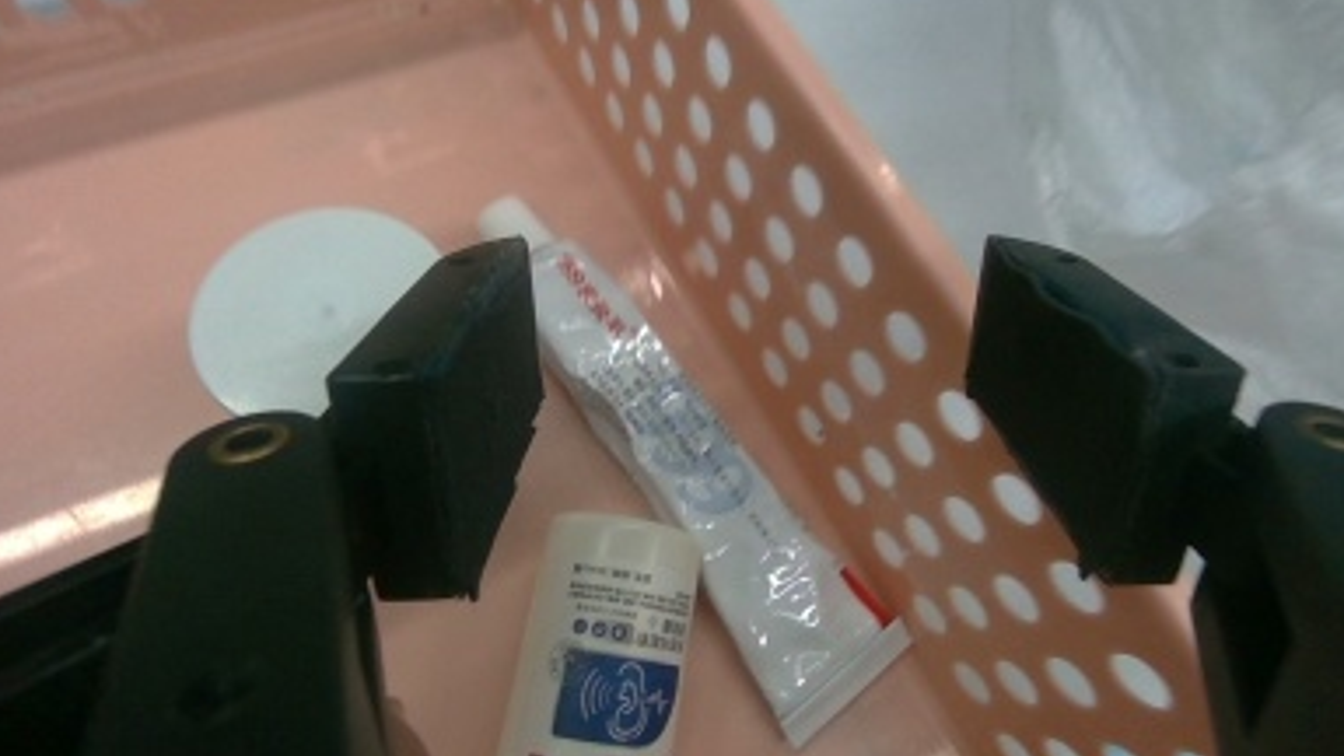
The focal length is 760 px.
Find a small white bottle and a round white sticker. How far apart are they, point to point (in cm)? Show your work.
Small white bottle: at (607, 656), depth ≈ 12.9 cm
Round white sticker: at (306, 302), depth ≈ 12.1 cm
Difference across the image ≈ 7.6 cm
Depth difference = 12.9 - 12.1 = 0.8 cm
Straight-line distance = sqrt(difference across the image^2 + depth difference^2) = sqrt(7.6^2 + 0.8^2) = 7.6 cm
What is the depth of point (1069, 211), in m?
0.224
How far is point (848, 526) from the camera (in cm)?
16.6
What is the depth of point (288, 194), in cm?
18.2
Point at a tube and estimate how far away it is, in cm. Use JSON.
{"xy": [694, 460], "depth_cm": 16.0}
